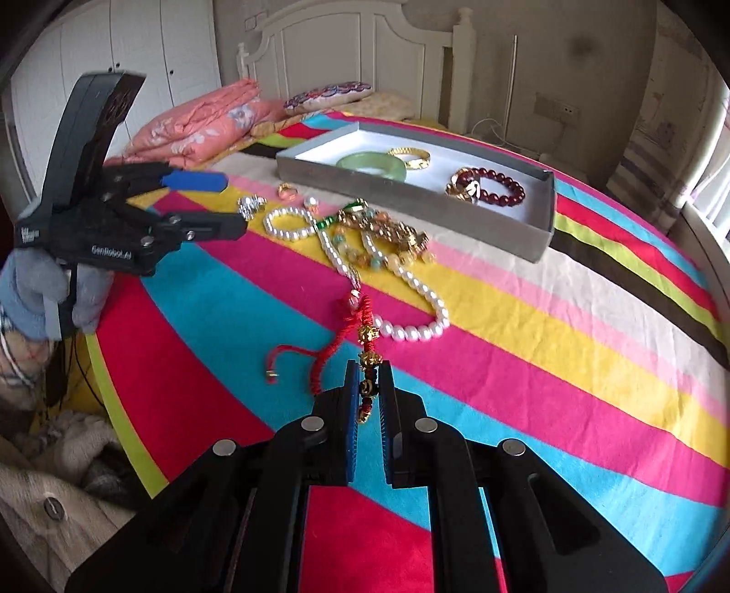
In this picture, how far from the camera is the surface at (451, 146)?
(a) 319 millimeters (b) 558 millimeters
a

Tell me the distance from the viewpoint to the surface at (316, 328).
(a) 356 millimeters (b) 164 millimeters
b

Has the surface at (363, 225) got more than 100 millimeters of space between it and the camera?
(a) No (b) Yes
b

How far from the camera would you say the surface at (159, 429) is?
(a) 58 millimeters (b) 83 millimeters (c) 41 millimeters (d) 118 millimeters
d

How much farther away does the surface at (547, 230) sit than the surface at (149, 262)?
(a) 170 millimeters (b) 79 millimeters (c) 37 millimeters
b

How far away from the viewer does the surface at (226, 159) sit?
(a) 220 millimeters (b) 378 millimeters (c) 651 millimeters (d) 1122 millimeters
b

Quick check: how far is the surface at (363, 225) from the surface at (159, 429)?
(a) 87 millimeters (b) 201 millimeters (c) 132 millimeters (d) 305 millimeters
b

